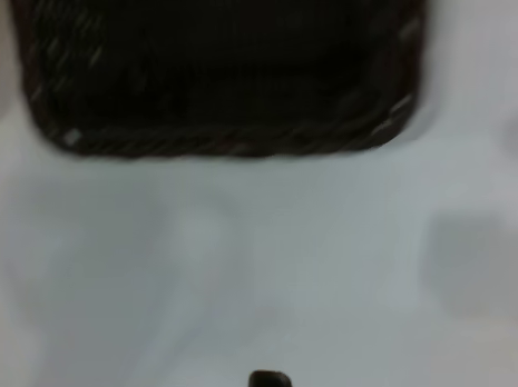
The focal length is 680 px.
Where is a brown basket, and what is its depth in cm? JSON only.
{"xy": [153, 59], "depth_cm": 43.9}
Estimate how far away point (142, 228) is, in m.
0.460
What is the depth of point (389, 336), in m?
0.403
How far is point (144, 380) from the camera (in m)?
0.475
